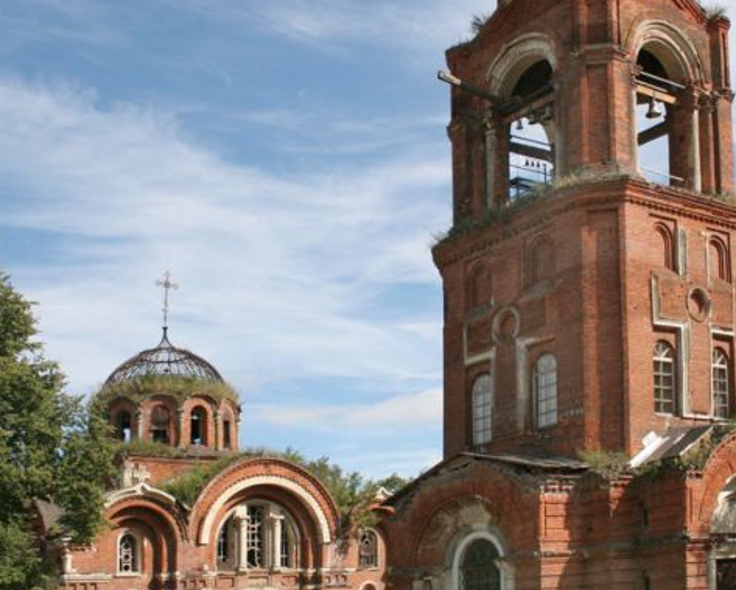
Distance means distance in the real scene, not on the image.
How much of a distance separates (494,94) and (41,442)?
600 inches

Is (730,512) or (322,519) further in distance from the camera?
(322,519)

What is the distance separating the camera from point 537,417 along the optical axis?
33.7 metres

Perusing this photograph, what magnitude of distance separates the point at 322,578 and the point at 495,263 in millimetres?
12005

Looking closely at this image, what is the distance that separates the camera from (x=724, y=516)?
98.3ft

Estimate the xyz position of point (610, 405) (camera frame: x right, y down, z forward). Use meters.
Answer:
(5.58, 2.53, 31.69)

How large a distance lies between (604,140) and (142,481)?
53.3 ft

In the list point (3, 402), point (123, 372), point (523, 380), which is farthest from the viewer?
point (123, 372)

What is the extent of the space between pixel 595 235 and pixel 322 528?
14097 millimetres

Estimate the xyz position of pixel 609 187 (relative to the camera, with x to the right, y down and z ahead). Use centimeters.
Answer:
(571, -255, 3248)

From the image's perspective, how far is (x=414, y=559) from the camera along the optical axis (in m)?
32.9

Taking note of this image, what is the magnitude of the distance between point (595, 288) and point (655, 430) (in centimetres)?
356

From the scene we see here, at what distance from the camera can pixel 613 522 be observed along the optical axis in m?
30.0

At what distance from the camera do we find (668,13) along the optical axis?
3561 cm

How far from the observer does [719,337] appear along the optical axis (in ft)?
112

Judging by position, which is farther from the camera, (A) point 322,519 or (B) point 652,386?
(A) point 322,519

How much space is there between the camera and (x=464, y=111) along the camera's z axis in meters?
37.9

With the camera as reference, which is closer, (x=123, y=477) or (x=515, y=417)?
(x=515, y=417)

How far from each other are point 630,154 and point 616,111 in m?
1.12

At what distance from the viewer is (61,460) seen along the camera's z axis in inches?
1156

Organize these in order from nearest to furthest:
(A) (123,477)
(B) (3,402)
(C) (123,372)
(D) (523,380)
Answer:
(B) (3,402) → (D) (523,380) → (A) (123,477) → (C) (123,372)

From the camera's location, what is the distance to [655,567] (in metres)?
29.4

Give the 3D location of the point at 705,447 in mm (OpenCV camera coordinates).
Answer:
(7134, 3217, 29182)
